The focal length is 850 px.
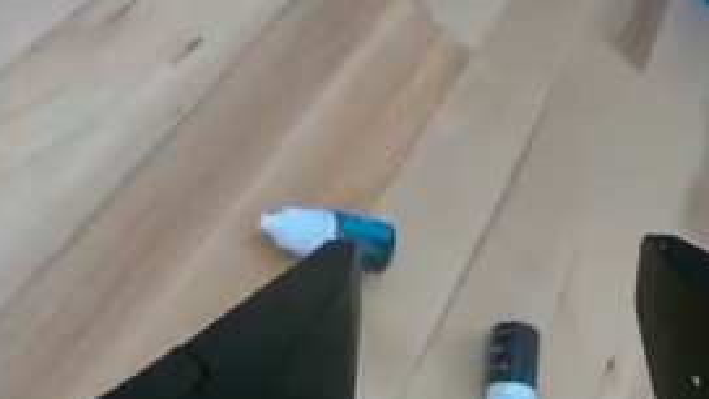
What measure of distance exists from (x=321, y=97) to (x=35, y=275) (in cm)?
13.2

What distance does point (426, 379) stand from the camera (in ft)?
1.029

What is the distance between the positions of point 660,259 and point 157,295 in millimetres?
210

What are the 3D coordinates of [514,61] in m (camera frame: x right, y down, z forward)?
(0.080, -0.069, 0.412)

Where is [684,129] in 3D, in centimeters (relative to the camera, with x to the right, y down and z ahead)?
(18.4, -3.9, 45.4)

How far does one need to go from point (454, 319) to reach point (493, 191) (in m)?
0.067

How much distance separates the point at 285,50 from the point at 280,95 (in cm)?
2.2

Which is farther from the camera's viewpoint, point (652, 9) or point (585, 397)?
point (652, 9)

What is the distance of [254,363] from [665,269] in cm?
5.0

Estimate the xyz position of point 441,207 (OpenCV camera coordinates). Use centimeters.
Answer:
(3.7, 0.3, 35.1)

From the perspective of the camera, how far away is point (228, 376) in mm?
71

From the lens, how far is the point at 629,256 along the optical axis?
390mm

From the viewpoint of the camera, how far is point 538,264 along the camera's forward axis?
0.363 meters

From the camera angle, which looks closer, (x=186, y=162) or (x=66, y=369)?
(x=66, y=369)

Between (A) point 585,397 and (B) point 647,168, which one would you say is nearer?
(A) point 585,397

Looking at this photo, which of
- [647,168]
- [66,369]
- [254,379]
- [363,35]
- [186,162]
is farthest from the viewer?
[647,168]

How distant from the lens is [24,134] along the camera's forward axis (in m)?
0.283

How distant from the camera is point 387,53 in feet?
1.225

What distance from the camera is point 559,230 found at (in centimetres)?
37.7

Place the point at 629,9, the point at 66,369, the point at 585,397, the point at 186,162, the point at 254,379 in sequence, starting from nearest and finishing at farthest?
the point at 254,379 → the point at 66,369 → the point at 186,162 → the point at 585,397 → the point at 629,9

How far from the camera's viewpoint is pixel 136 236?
0.940 ft

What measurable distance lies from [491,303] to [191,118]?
138mm

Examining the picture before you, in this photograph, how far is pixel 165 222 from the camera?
0.959 ft
